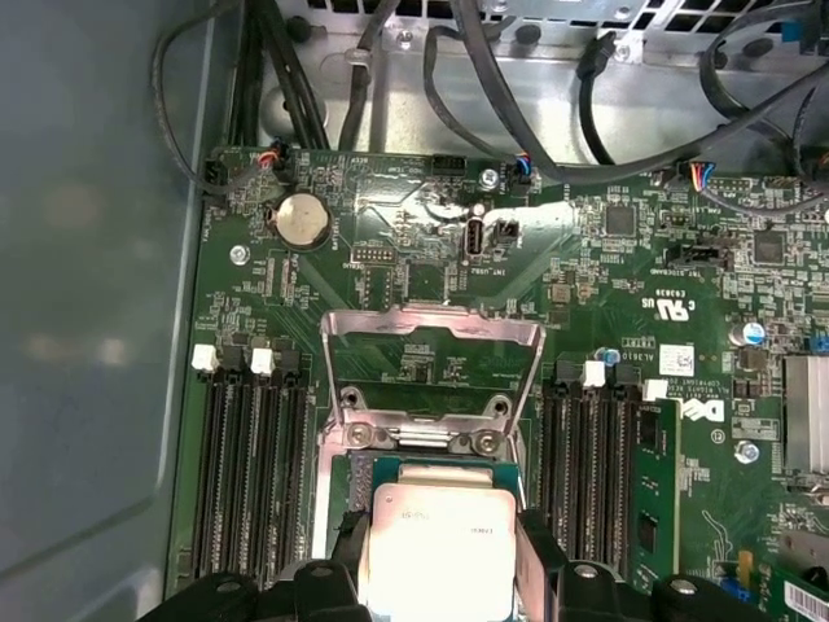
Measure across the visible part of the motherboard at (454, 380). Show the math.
Actual size ≈ 22.0 cm
Opposite edges: (192, 369), (818, 396)
Size in the image = √((818 − 192)² + (396 − 369)²) = 627 px
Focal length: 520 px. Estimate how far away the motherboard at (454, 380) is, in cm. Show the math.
Distance = focal length × actual size / size in the image = 520 × 22.0 / 627 = 18.2 cm
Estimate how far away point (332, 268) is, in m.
0.20
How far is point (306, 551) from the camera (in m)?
0.18
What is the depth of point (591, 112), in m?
0.21
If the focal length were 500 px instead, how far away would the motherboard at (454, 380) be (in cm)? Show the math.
Distance = focal length × actual size / size in the image = 500 × 22.0 / 627 = 17.5 cm
